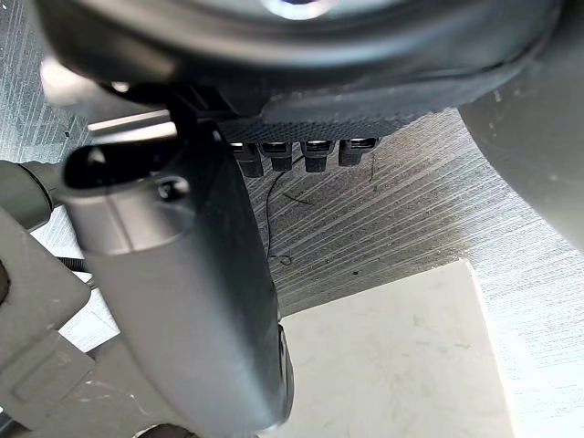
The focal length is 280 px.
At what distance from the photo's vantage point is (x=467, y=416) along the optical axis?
1.408 ft

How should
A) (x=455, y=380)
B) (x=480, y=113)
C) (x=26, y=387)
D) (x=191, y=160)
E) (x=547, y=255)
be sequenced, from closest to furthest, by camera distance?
(x=191, y=160) → (x=480, y=113) → (x=26, y=387) → (x=455, y=380) → (x=547, y=255)

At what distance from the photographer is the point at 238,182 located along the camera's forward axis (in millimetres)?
68

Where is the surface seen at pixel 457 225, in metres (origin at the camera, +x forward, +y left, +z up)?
(0.635, -0.365, -0.008)

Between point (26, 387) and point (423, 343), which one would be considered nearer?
point (26, 387)

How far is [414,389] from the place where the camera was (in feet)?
1.687

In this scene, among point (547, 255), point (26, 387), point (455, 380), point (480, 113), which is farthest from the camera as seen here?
point (547, 255)

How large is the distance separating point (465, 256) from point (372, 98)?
736 millimetres

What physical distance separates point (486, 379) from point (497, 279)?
0.315 meters

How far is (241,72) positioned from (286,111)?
16 millimetres

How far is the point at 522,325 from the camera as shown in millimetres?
741

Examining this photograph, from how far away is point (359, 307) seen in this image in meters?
0.796

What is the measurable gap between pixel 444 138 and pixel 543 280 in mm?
436

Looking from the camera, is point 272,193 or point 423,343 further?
point 272,193

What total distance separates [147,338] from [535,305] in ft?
2.998

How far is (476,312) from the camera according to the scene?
0.562 meters

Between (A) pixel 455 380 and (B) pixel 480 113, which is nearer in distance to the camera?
(B) pixel 480 113

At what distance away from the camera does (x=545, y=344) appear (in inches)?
29.81

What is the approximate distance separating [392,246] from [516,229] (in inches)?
10.20

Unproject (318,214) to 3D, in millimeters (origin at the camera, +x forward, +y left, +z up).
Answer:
(719, -51, 19)

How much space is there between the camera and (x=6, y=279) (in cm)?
12.1

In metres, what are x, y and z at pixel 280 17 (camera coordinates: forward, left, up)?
(0.042, 0.003, 0.031)

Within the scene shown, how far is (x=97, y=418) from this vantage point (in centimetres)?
14.3
